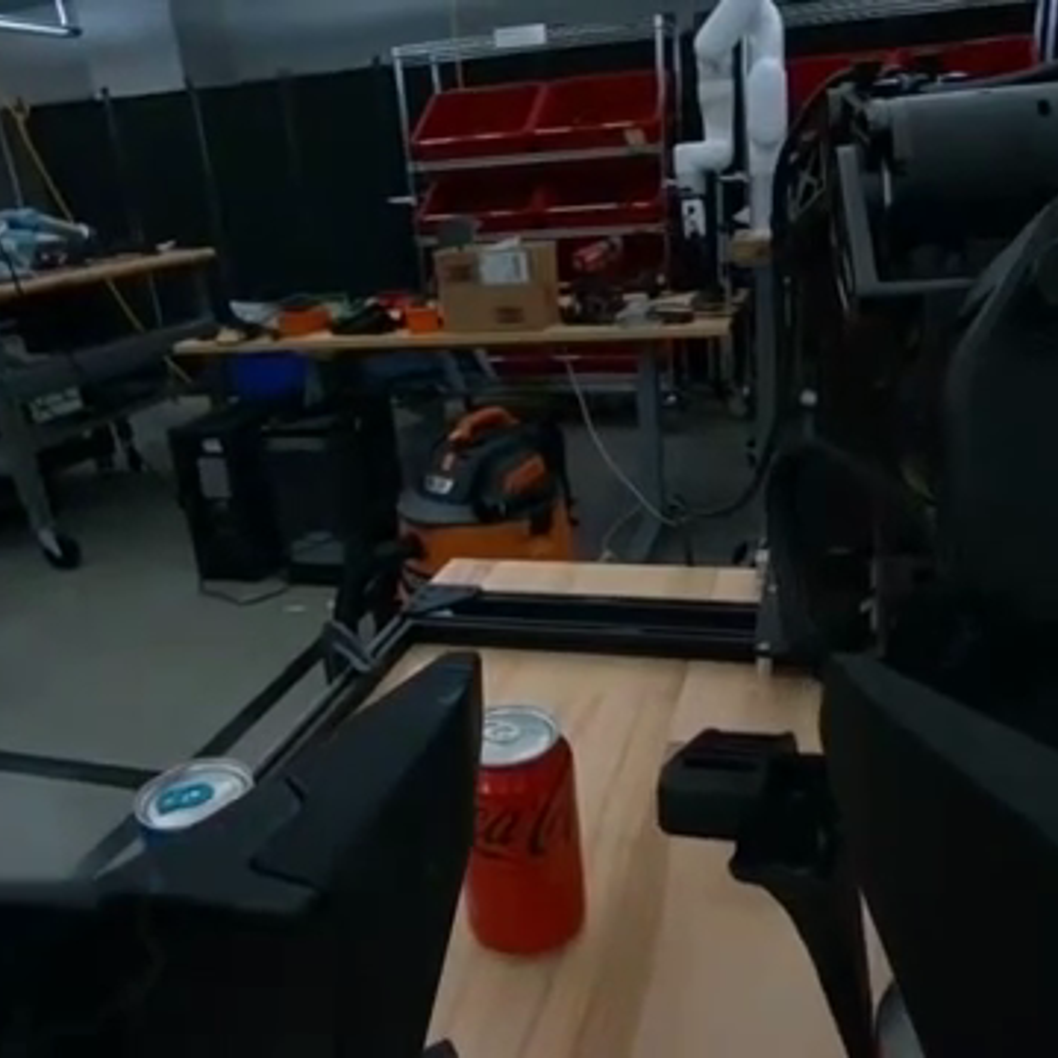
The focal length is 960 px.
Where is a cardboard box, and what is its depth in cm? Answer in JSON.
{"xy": [498, 283], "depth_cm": 274.2}
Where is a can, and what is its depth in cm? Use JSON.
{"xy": [524, 886], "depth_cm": 47.9}
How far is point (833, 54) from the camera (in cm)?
348.8
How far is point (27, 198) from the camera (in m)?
4.258
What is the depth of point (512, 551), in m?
2.329
